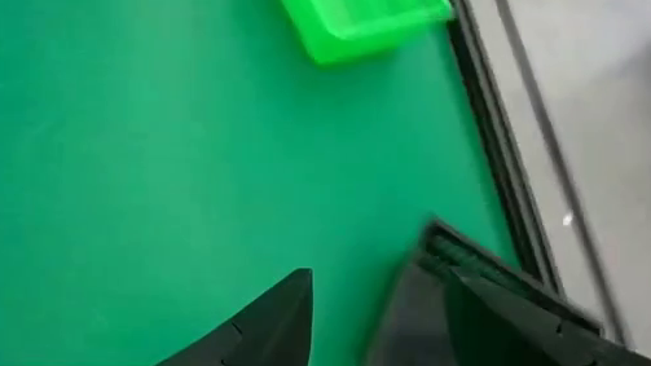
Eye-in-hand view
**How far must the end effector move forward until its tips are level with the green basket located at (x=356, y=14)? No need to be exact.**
29 cm

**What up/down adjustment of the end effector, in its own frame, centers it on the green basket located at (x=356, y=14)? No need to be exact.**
up: 9 cm

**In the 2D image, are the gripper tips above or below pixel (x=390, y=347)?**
above

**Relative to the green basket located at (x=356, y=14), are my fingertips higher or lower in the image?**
lower

